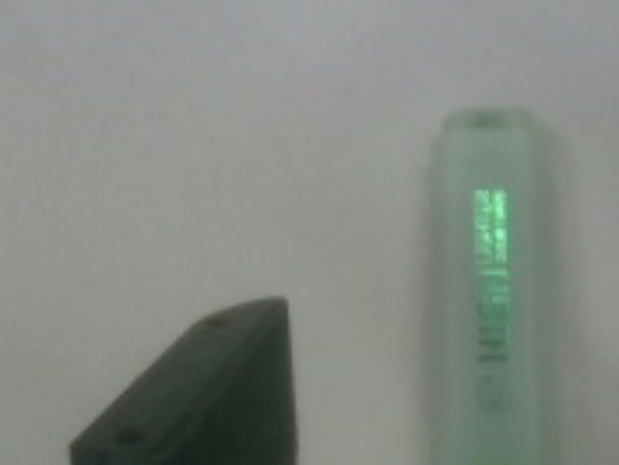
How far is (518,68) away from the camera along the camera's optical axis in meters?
0.186

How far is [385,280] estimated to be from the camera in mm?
173

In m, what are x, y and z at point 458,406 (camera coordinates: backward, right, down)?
(-0.143, 0.029, 0.033)

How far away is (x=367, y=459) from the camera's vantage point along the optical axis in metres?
0.158

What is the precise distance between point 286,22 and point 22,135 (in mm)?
72

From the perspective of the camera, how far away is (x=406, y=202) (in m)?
0.179

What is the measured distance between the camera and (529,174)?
15.8 cm

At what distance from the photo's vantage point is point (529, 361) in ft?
0.468

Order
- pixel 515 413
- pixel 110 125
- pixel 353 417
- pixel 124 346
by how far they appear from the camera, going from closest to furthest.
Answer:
1. pixel 515 413
2. pixel 353 417
3. pixel 124 346
4. pixel 110 125

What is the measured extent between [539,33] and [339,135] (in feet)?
0.186

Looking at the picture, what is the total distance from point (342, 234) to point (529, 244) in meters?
0.046

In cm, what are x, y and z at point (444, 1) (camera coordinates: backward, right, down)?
(-19.9, 3.5, -5.9)

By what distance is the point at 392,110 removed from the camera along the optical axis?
19.0 centimetres

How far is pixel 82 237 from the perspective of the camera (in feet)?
0.646

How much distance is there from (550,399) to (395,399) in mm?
33

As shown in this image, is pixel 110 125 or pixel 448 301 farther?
pixel 110 125

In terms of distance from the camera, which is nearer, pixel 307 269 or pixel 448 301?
pixel 448 301
